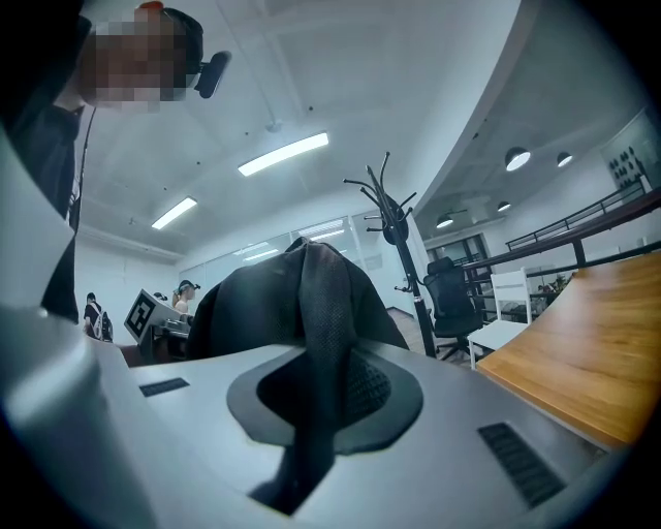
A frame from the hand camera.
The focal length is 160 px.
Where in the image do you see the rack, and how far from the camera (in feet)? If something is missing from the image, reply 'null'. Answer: x=390, y=212, 2.4 feet
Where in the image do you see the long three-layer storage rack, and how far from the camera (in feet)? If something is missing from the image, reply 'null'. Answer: null
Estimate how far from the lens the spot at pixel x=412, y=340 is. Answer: 7.3 feet
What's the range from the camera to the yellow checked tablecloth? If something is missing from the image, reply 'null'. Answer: null
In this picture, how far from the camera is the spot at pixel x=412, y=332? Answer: 8.2 feet
